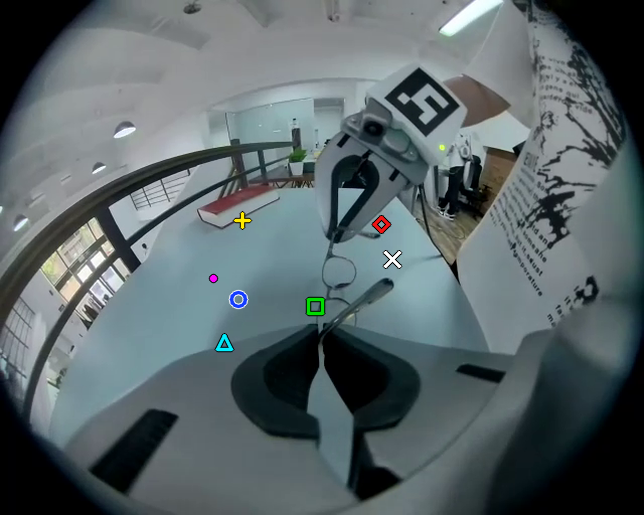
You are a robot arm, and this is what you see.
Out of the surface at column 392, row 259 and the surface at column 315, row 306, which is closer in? The surface at column 315, row 306
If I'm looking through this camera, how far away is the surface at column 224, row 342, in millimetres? Roughly 170 mm
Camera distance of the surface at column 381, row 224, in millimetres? Roughly 418 mm
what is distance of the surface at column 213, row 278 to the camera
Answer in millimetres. Roughly 268 mm
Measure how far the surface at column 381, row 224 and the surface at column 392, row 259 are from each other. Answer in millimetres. Roughly 156 mm
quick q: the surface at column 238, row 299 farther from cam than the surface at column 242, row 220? No
